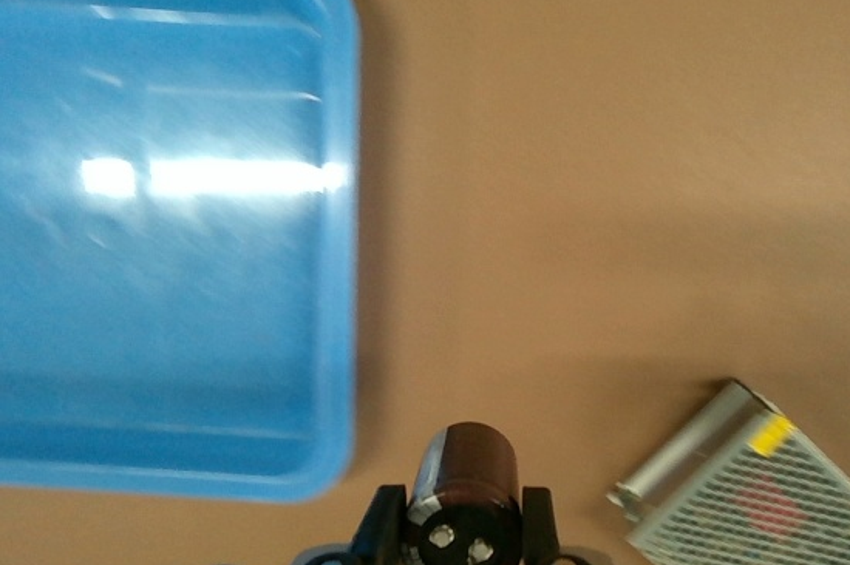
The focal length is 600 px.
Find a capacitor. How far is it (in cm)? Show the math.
Pixel: (461, 534)
Edges: (408, 509), (518, 509)
Size in the image = 518 − 408 = 110 px
Physical size ≈ 2.7 cm
Distance from the camera = focal length × physical size / size in the image = 600 × 2.7 / 110 = 14.7 cm
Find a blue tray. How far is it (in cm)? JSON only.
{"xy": [180, 74], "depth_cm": 29.4}
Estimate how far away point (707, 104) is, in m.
0.29
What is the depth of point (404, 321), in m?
0.32
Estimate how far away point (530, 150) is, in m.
0.30
